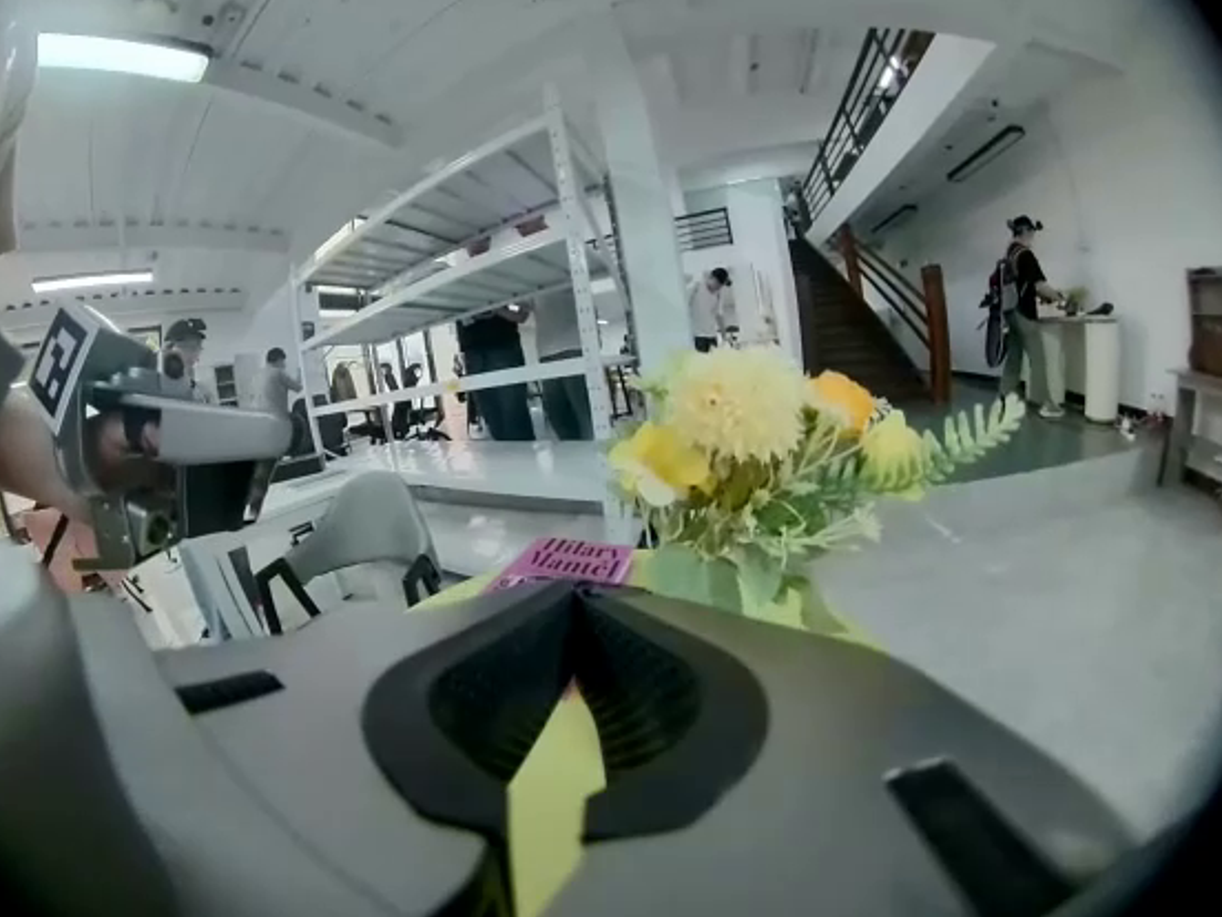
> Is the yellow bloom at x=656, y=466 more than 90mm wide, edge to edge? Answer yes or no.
No.
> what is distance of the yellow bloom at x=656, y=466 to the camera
155mm.
